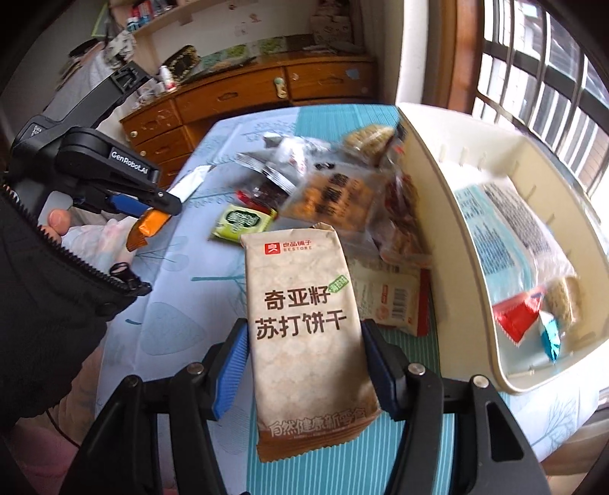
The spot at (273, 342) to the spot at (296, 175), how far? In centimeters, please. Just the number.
19.5
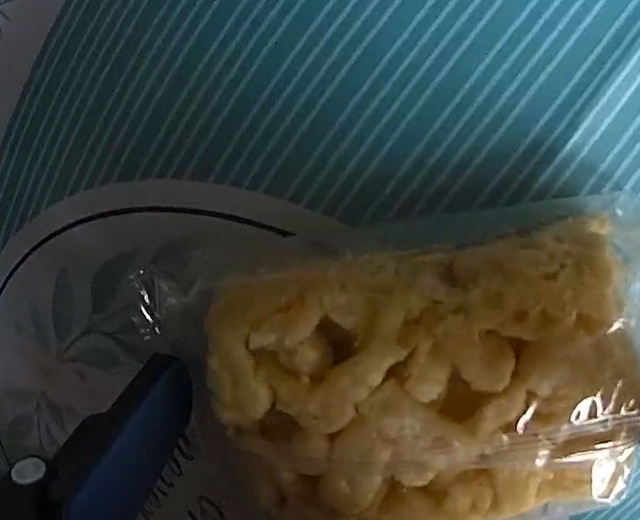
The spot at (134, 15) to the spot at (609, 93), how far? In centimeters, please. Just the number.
11.1
